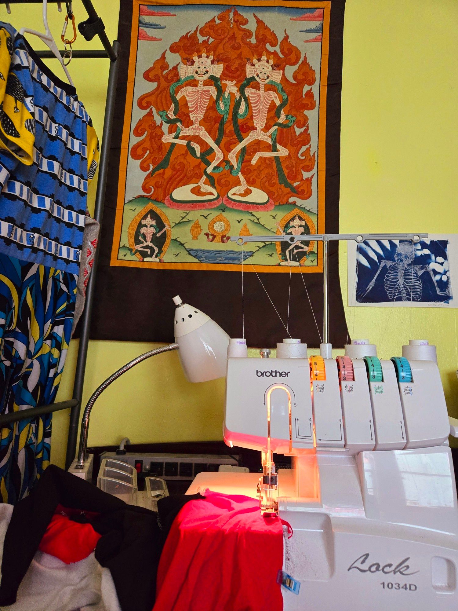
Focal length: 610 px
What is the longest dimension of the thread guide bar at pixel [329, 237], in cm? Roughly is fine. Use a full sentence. A ruler laid along the thread guide bar at pixel [329, 237] would read about 29 cm.
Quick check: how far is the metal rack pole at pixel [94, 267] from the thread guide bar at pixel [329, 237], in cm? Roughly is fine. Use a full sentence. Going straight from the metal rack pole at pixel [94, 267] to the thread guide bar at pixel [329, 237] covers 45 cm.
